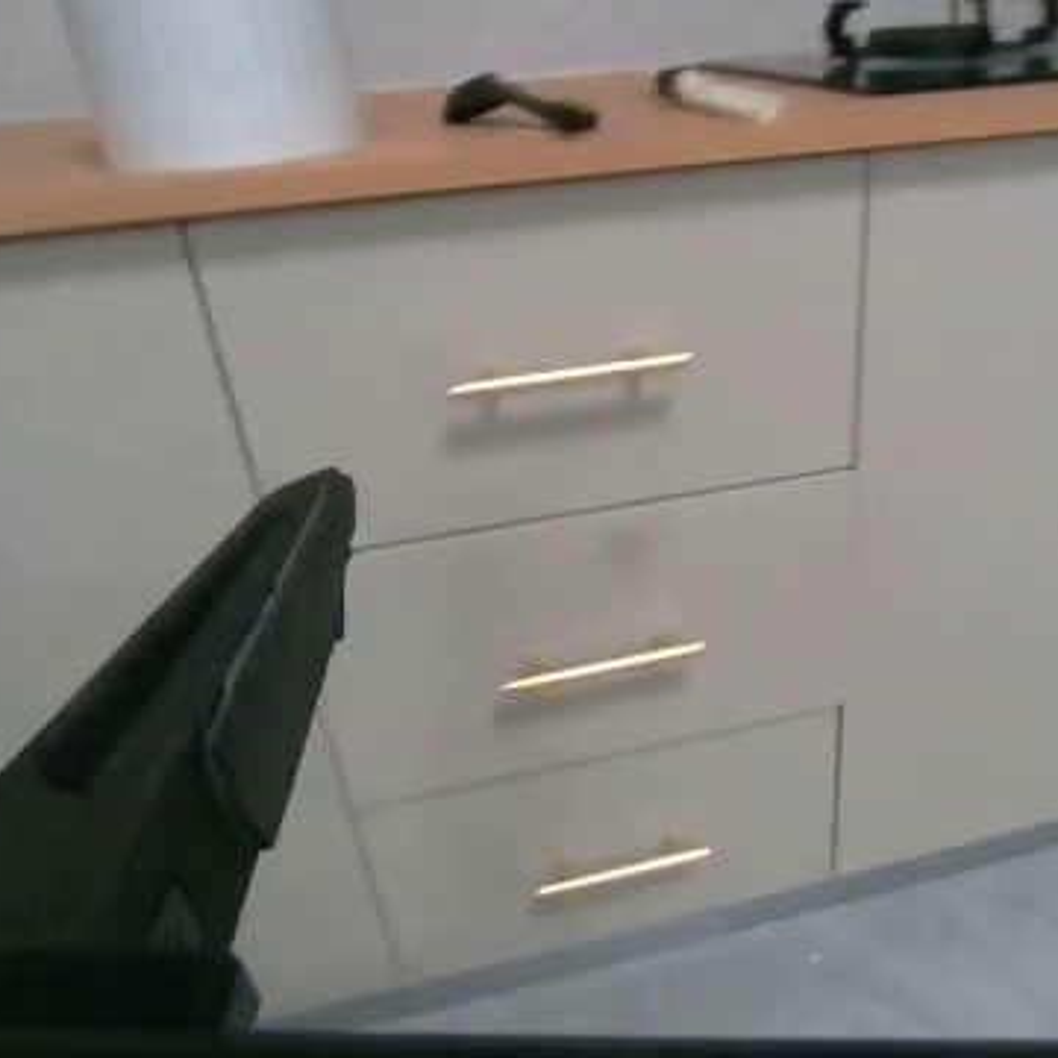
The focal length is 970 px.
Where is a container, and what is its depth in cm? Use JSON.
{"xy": [210, 72], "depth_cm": 49.7}
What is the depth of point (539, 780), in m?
0.799
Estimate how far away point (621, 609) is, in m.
0.728
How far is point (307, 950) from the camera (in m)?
0.841
